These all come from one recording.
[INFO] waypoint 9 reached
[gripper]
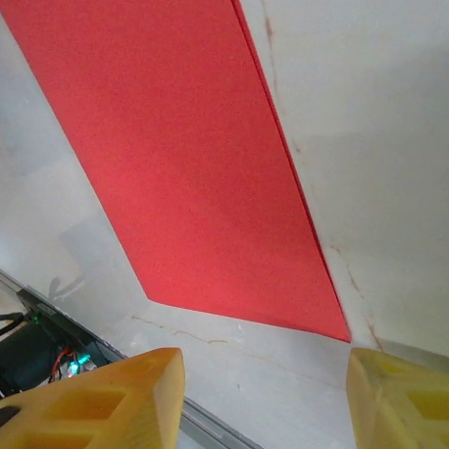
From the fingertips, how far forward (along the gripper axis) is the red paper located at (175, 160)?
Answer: The approach depth from the fingertips to the red paper located at (175, 160) is about 3.8 centimetres.
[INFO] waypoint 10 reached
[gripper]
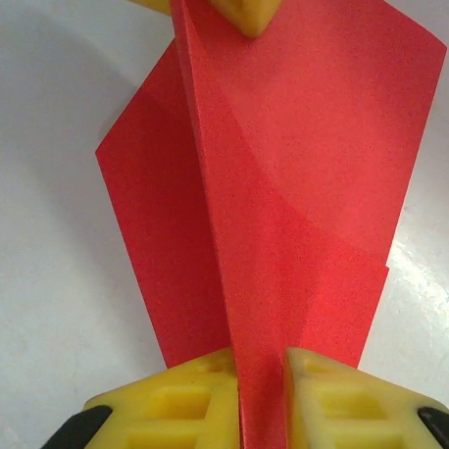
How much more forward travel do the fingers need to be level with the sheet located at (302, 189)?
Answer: The approach depth from the fingertips to the sheet located at (302, 189) is about 4.6 centimetres.
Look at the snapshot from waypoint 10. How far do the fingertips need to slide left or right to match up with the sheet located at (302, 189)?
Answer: Measured left/right from the fingertips, the sheet located at (302, 189) sits 1.1 centimetres to the right.
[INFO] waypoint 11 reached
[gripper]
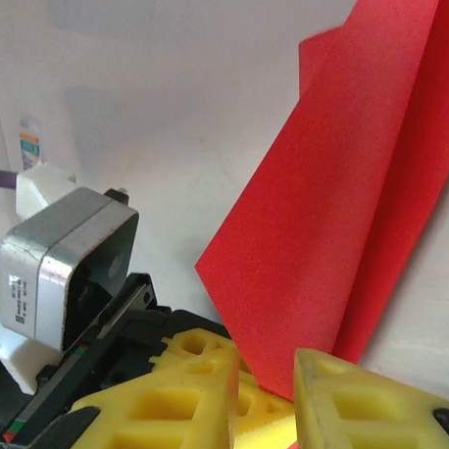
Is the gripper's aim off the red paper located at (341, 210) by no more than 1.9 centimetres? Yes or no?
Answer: No.
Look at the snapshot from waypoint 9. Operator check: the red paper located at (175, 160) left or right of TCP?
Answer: To bring the tool in line with the red paper located at (175, 160), nudge it left.
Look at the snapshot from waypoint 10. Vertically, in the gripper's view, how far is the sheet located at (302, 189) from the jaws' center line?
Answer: The tool-frame vertical offset from the gripper line to the sheet located at (302, 189) comes out to 2.8 centimetres up.
